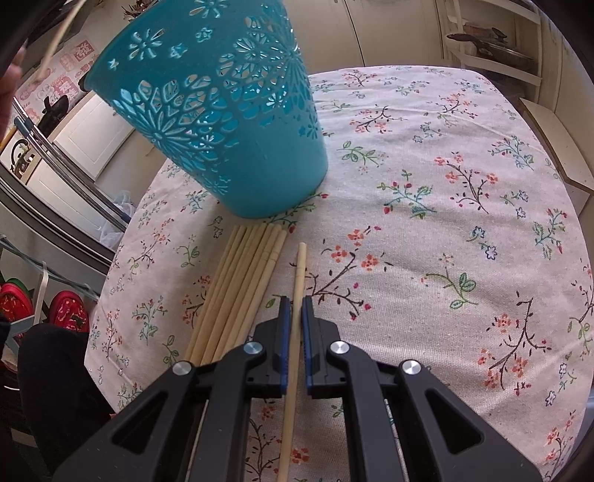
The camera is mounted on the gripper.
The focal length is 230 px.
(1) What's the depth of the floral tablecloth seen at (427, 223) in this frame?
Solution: about 4.9 inches
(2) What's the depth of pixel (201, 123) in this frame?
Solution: about 3.6 inches
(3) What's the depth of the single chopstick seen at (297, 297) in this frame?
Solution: about 5.1 inches
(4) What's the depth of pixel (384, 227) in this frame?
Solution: about 5.3 inches
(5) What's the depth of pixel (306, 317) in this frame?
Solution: about 4.2 inches
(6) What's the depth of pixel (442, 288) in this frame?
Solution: about 4.1 inches
